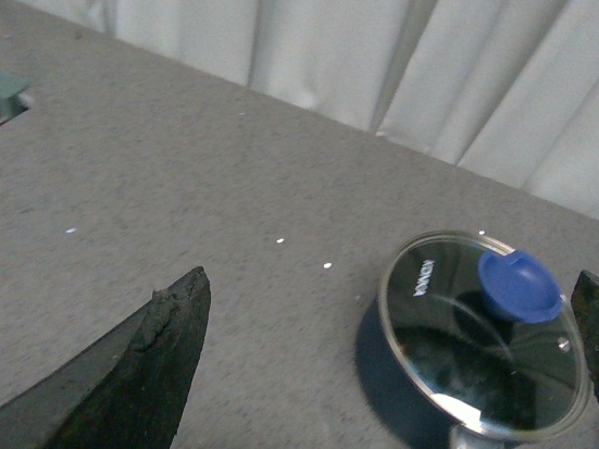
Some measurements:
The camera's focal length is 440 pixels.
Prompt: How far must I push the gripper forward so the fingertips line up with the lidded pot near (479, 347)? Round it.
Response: 0.14 m

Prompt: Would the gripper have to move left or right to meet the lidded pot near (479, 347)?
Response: Right

